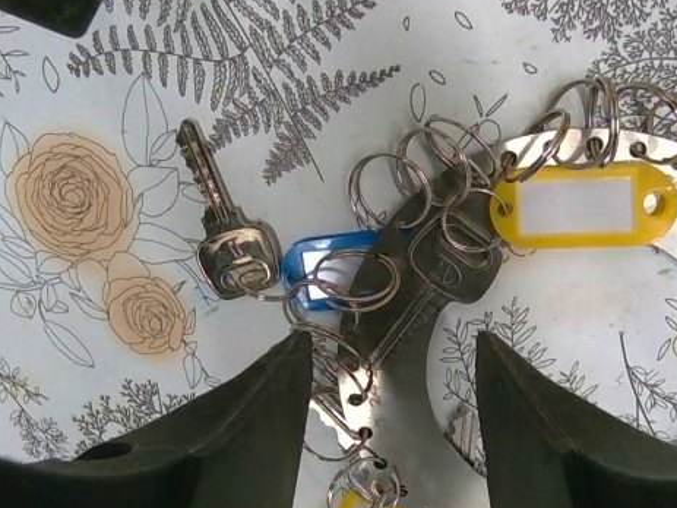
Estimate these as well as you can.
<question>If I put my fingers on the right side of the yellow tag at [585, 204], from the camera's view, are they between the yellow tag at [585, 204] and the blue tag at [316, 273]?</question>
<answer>no</answer>
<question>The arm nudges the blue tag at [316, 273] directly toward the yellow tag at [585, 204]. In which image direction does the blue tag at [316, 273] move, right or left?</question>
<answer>right</answer>
